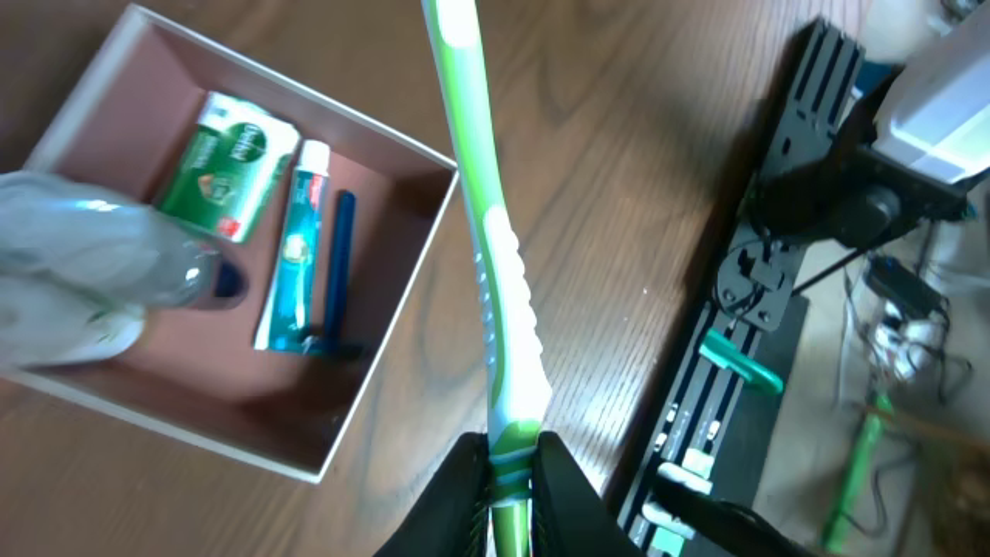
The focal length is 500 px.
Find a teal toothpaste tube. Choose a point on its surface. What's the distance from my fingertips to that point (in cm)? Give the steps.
Where the fingertips would meet: pixel (493, 457), depth ~ 9.5 cm
Teal toothpaste tube: pixel (283, 327), depth ~ 33.2 cm
Ahead = object depth - fingertip depth = 33.2 - 9.5 = 23.7 cm
Right of the fingertips ~ -14.1 cm
Down from the fingertips ~ -0.2 cm
Total distance = sqrt(ahead**2 + right**2 + down**2) = sqrt(23.7**2 + (-14.1)**2 + (-0.2)**2) = 27.6 cm
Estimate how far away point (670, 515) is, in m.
0.367
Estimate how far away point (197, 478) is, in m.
0.324
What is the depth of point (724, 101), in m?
0.449
